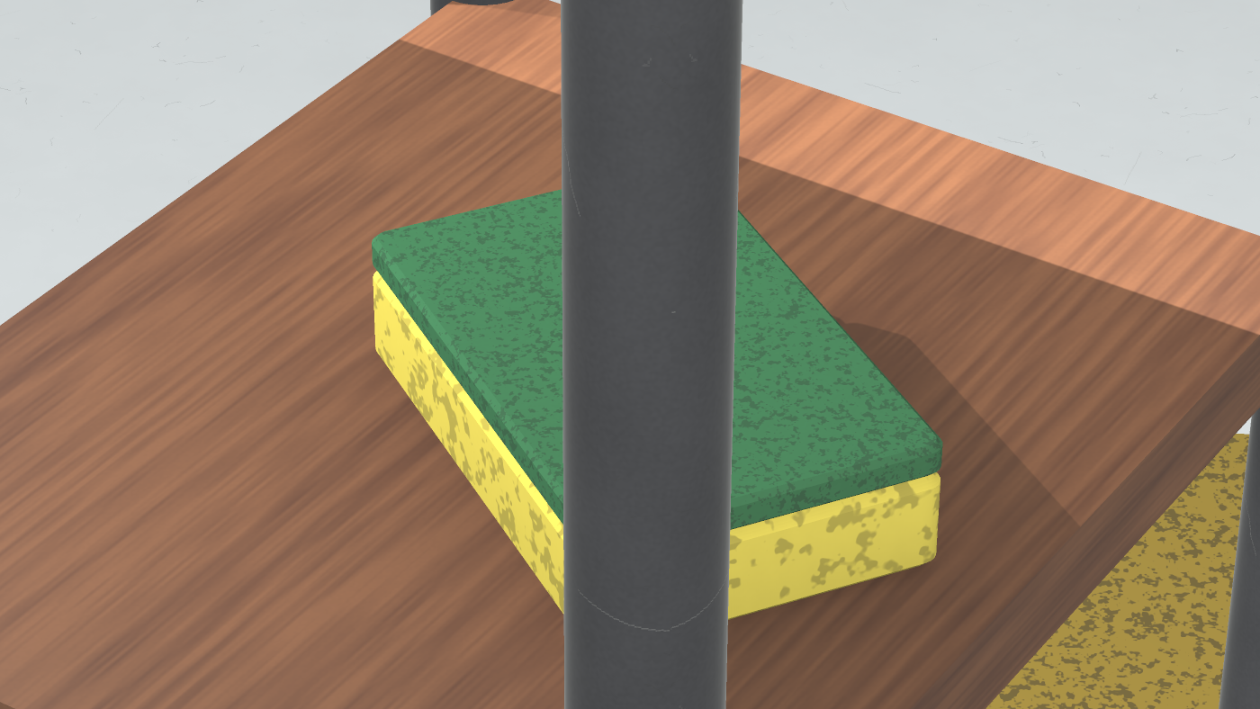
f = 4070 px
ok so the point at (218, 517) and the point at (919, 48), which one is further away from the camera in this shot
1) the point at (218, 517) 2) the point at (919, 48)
2
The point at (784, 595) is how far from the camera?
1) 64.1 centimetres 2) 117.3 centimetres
1
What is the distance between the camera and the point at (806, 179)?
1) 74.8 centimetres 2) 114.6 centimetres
1
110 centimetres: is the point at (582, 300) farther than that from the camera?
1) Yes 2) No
2
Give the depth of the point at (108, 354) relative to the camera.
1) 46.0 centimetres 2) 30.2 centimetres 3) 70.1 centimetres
3
